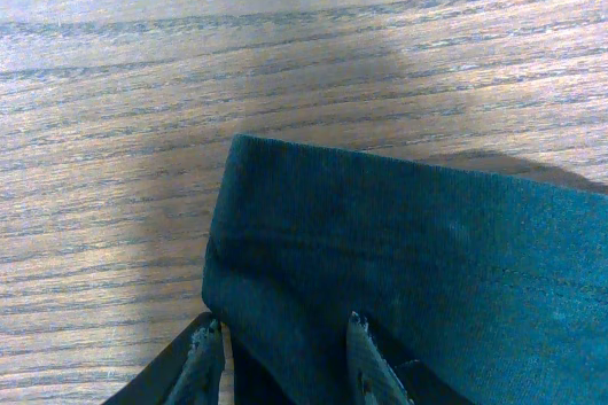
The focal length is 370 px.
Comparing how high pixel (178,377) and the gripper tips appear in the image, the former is lower.
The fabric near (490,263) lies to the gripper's right.
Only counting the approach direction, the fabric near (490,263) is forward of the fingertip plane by 0.6cm.
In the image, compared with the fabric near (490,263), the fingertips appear lower.
